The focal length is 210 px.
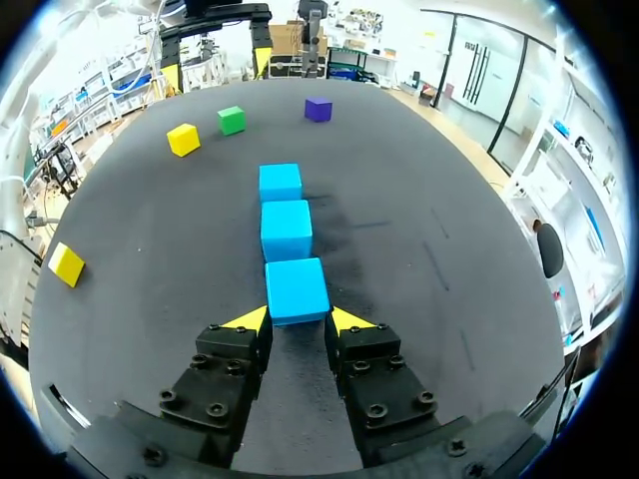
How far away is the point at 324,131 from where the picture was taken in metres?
0.264

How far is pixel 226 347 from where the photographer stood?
6.4cm

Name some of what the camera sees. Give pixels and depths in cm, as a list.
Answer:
- purple cube [319, 108]: 26.6 cm

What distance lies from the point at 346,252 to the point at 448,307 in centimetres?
9.1

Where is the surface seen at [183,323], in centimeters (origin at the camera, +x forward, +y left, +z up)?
(10.9, 7.8, -5.8)

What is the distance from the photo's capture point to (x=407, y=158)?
239 millimetres

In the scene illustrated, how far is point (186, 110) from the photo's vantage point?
0.332m

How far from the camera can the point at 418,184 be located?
0.679ft

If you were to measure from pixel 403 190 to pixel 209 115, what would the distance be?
1.096ft

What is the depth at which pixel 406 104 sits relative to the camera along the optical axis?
279.0cm

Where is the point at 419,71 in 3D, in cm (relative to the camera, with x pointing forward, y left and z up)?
(299.4, -241.8, 343.1)

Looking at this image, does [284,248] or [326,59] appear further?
[326,59]

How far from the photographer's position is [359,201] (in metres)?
0.183

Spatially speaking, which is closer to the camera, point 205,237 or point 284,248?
point 284,248

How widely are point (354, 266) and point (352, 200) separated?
0.218 ft

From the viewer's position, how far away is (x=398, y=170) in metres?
0.220

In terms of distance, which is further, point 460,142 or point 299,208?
point 460,142

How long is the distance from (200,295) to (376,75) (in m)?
4.455
